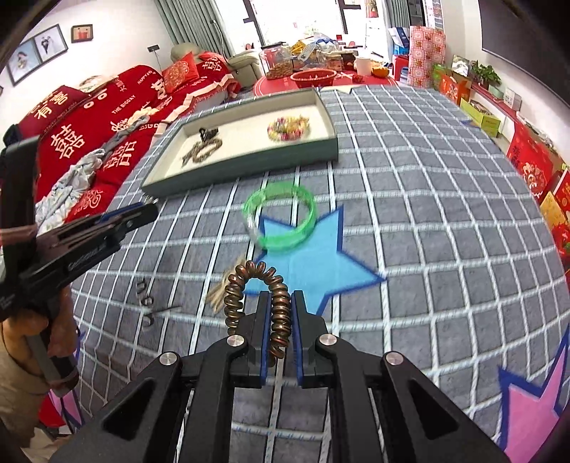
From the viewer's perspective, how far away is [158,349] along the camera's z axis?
6.64 inches

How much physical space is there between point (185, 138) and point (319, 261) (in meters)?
0.41

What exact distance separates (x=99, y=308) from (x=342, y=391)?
0.32m

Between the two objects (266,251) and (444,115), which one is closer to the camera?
(266,251)

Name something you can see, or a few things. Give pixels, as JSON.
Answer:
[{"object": "coil bracelet", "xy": [257, 296]}, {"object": "pink star", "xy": [534, 410]}]

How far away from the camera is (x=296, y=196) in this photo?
231 millimetres

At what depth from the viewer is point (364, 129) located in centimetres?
28.0

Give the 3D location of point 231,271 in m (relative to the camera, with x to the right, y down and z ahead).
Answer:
(-0.044, 0.026, 0.199)

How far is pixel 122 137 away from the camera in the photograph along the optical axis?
96.8 centimetres

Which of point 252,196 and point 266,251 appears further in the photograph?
point 252,196

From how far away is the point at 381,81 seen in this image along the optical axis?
687mm

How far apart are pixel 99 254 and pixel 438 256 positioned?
26.5 centimetres

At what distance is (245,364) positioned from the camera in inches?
2.55

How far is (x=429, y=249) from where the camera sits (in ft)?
0.53

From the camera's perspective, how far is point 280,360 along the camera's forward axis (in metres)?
0.14

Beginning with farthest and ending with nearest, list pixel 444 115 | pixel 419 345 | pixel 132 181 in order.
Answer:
pixel 132 181 > pixel 444 115 > pixel 419 345

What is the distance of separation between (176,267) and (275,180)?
0.15m

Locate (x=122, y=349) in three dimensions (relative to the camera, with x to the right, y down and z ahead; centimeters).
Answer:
(-17.3, 11.7, 17.5)
